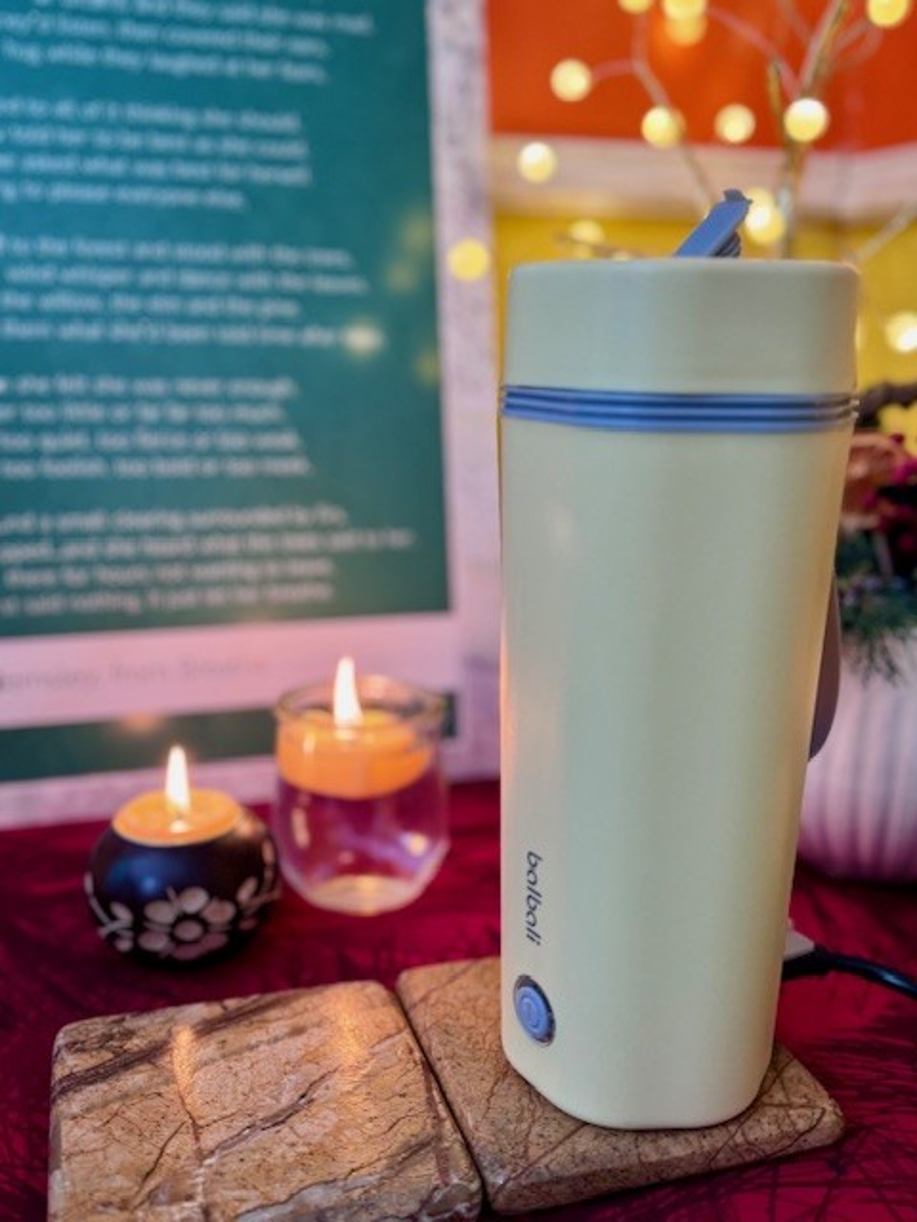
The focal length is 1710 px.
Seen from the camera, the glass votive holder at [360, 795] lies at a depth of 22.8 inches.
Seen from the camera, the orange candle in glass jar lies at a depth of 22.5 inches.
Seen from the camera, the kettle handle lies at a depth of 18.1 inches.
